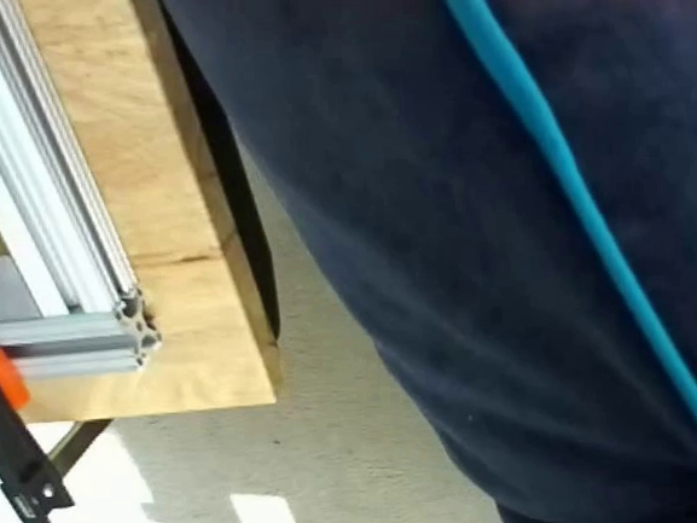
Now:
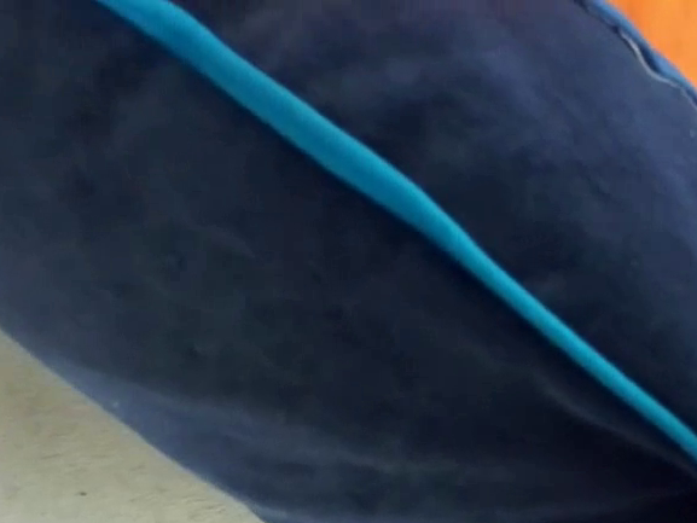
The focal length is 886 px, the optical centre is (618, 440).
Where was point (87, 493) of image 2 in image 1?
[281, 442]
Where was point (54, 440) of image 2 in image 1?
hidden
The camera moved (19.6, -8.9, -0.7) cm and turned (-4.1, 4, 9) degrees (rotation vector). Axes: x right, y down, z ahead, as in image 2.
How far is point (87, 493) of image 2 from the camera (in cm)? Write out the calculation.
In image 1: (281, 442)
Lens distortion: small
Corrected for the turn = (281, 442) rotated by (4.1, -4, -9) degrees = (208, 437)
Disparity in x = 208 - 87 = 121 px
Pixels from centre = 208 - 618 = -410 px
Depth = (focal length * move right - pixels from centre * move ahead) / disparity = (886 * 19.6 - (-410) * (-0.7)) / 121 = (17365.6 - 287) / 121 = 17078.6 / 121 = 141.1 cm
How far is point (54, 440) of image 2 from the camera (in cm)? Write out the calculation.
In image 1: hidden, so can't triangulate
Depth ≈ 135.2 cm
